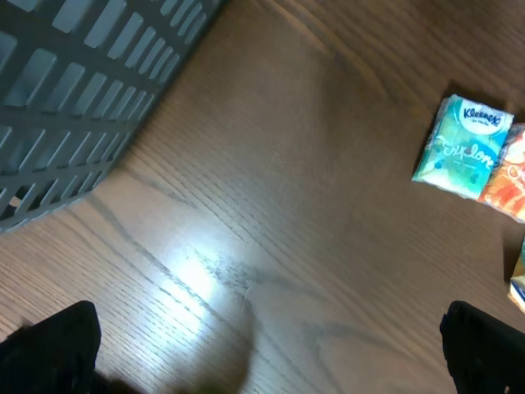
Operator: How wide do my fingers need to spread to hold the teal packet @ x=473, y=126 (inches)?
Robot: 2.1
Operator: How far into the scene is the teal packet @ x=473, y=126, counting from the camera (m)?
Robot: 0.281
